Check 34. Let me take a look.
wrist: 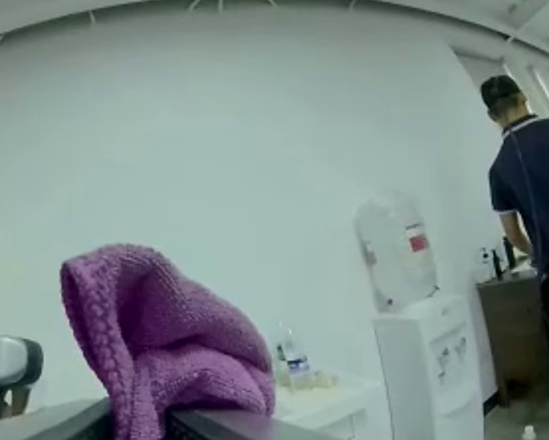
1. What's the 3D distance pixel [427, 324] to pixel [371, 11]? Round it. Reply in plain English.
The estimated distance from pixel [371, 11] to pixel [427, 324] is 228 centimeters.
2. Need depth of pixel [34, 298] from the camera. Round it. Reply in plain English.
As far as I can tell, pixel [34, 298] is 89 centimeters from the camera.
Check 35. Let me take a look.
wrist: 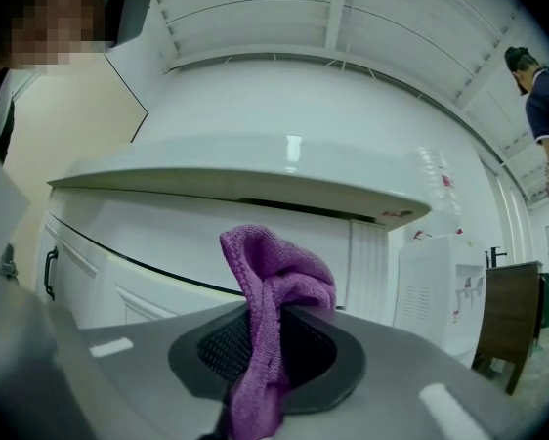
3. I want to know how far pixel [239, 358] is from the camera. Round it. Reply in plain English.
Looking through the camera, pixel [239, 358] is about 7 centimeters away.
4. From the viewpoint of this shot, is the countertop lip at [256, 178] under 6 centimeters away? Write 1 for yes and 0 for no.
0
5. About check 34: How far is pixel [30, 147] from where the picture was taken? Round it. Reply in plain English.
The picture puts pixel [30, 147] at a depth of 105 centimeters.
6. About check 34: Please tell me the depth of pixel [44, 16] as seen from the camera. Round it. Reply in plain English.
The depth of pixel [44, 16] is 116 centimeters.
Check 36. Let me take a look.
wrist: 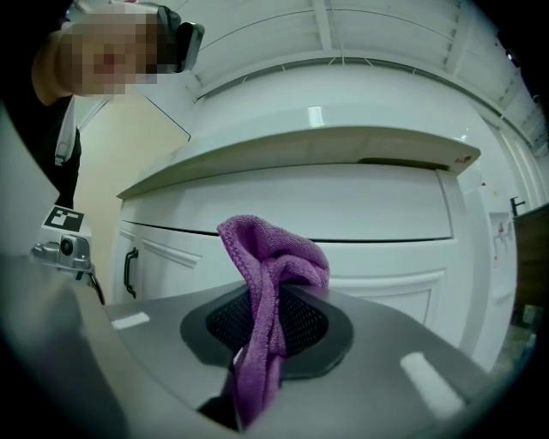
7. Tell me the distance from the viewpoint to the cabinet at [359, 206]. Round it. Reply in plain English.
The cabinet at [359, 206] has a depth from the camera of 12 centimeters.
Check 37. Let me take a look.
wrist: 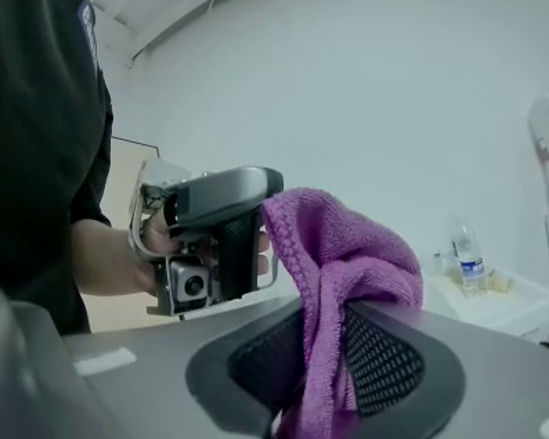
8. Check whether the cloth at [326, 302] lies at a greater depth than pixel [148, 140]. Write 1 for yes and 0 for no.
0
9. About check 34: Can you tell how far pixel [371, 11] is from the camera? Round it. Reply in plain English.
Pixel [371, 11] appears at a camera distance of 226 centimeters.
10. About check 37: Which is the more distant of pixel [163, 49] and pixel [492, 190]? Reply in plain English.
Of the two, pixel [163, 49] and pixel [492, 190], the farther is pixel [163, 49].
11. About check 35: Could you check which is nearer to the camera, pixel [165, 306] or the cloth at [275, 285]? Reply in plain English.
Between pixel [165, 306] and the cloth at [275, 285], the lens is nearest to the cloth at [275, 285].
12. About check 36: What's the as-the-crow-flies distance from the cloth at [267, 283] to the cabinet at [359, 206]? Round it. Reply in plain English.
The segment joining the cloth at [267, 283] and the cabinet at [359, 206] has a length of 12 centimeters.
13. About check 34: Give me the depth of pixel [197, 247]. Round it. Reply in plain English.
The distance between the camera and pixel [197, 247] comes out to 121 centimeters.
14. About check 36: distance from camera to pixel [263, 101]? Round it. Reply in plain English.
The camera is separated from pixel [263, 101] by 103 centimeters.
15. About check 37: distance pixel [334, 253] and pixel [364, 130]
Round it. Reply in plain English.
Measured in 3D, the distance from pixel [334, 253] to pixel [364, 130] is 88 centimeters.
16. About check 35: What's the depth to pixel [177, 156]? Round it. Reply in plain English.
The range from the camera to pixel [177, 156] is 12 centimeters.
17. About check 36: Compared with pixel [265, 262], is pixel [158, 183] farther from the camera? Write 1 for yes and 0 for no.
1
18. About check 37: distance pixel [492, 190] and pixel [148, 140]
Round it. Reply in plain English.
The real-world distance between pixel [492, 190] and pixel [148, 140] is approximately 208 centimeters.
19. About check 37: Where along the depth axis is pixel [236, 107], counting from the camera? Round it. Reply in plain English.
Pixel [236, 107] has a depth from the camera of 109 centimeters.
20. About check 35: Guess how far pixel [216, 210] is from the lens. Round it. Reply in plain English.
Relative to the camera, pixel [216, 210] sits at a depth of 16 centimeters.
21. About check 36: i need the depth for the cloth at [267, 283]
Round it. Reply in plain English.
Looking through the camera, the cloth at [267, 283] is about 9 centimeters away.
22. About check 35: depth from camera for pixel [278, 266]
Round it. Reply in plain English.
Pixel [278, 266] lies at roughly 9 centimeters from the camera.
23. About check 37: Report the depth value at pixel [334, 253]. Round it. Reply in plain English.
The distance between the camera and pixel [334, 253] comes out to 10 centimeters.
